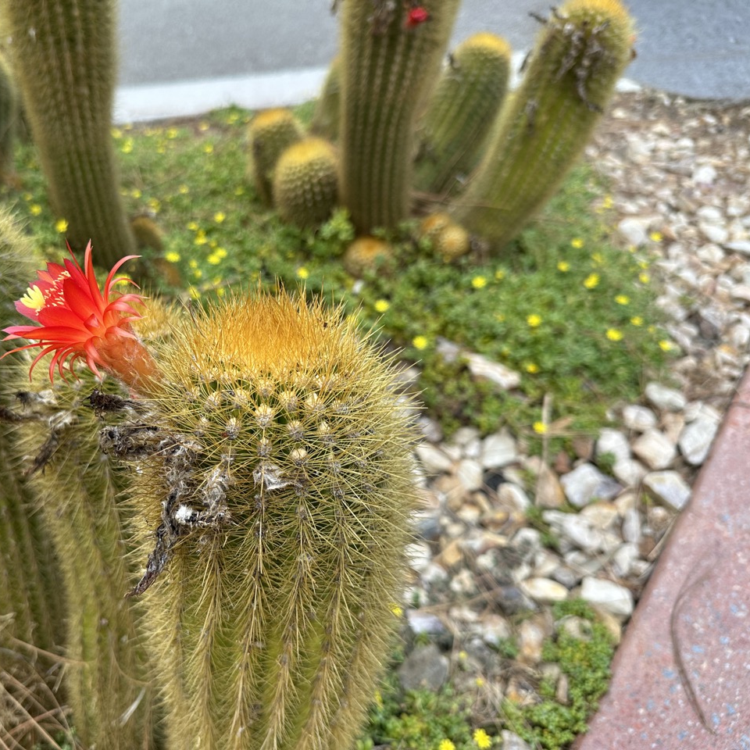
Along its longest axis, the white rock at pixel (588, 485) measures 2.2 inches.
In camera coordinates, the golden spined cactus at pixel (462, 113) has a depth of 38.9 inches.
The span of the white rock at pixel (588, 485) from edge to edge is 1.4 inches.
